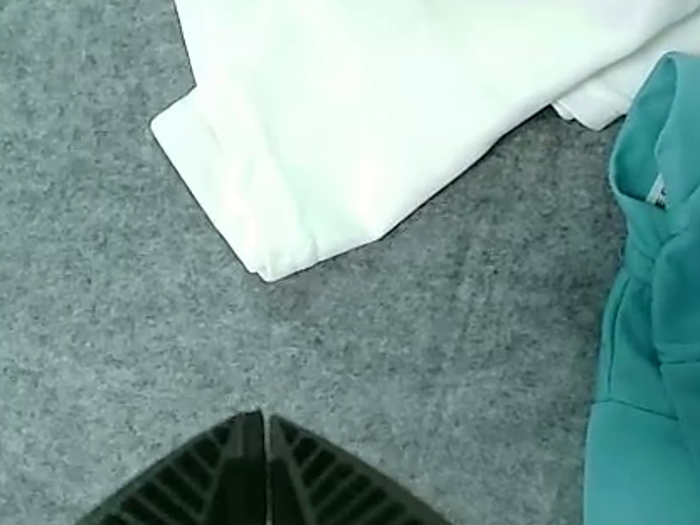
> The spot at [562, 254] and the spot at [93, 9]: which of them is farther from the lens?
spot at [93, 9]
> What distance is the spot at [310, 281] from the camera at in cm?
29.2
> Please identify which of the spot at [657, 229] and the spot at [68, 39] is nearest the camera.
spot at [657, 229]
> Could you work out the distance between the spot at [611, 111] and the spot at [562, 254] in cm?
5.1
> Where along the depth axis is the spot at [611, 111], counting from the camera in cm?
27.1
